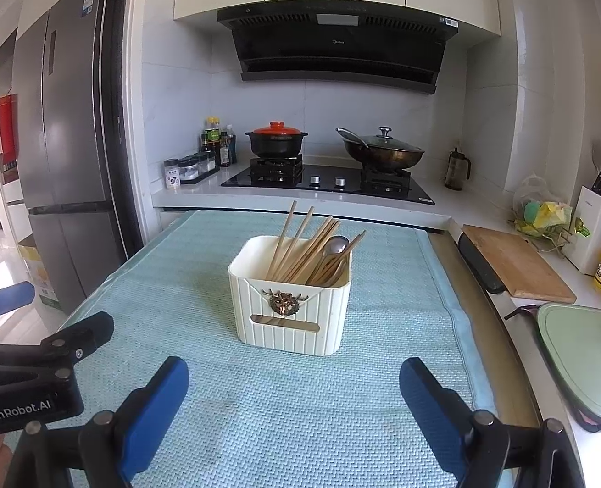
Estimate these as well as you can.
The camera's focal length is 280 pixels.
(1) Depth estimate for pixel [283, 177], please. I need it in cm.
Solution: Looks like 106.9 centimeters.
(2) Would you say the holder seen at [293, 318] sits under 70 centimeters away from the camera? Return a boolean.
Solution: True
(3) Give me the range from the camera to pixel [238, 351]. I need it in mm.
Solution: That's 394 millimeters.
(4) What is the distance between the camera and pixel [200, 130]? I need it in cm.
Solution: The depth is 122.9 centimeters.
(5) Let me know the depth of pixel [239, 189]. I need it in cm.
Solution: Its depth is about 94.1 centimeters.
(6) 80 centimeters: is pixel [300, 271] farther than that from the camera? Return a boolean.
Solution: False
